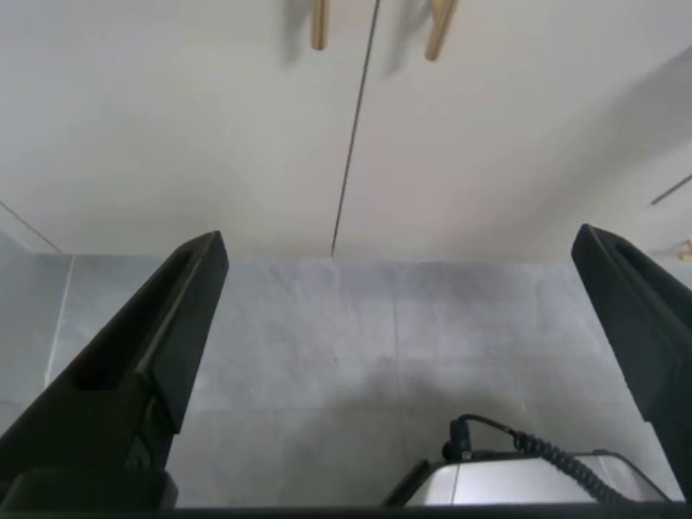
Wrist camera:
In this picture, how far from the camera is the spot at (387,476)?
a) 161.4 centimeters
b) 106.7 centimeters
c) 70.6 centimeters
c
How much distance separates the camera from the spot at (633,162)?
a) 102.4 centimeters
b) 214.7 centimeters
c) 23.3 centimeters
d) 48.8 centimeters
d
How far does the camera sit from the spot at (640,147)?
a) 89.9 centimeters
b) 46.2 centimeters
b
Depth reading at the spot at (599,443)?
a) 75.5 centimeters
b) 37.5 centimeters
a
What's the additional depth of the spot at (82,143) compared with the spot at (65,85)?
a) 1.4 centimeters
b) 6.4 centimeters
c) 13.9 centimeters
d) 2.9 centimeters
b
